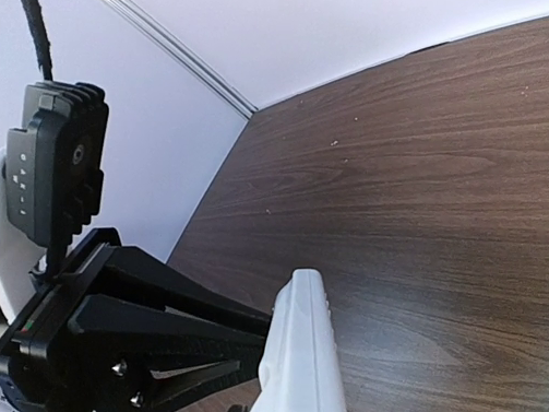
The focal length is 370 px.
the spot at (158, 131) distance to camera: 31 in
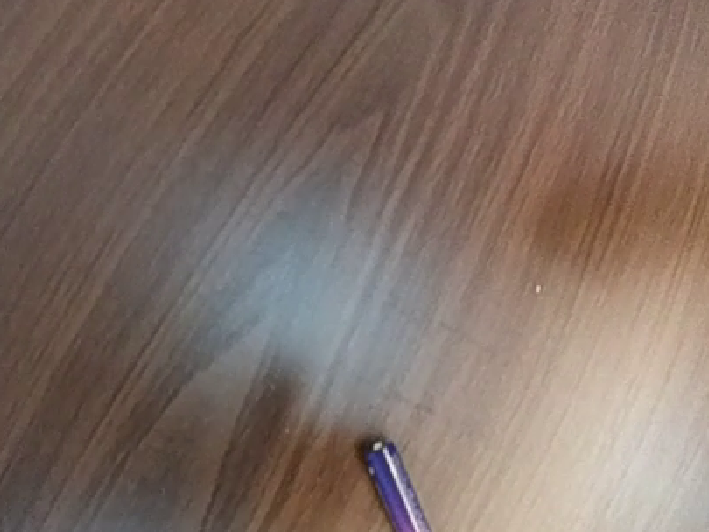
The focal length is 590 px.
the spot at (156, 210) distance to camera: 8 in
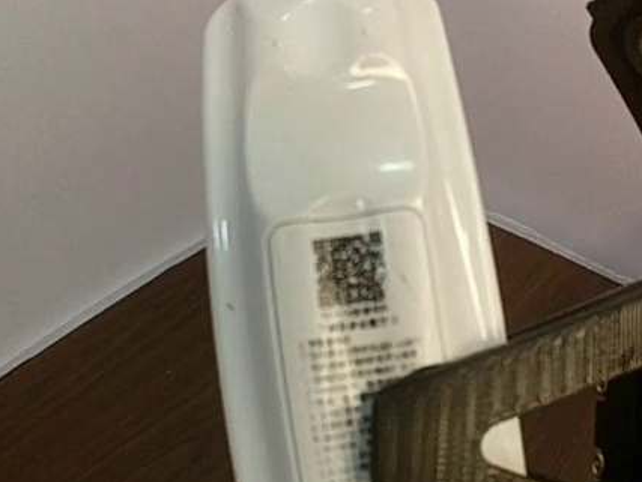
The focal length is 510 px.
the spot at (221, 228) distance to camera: 3 in
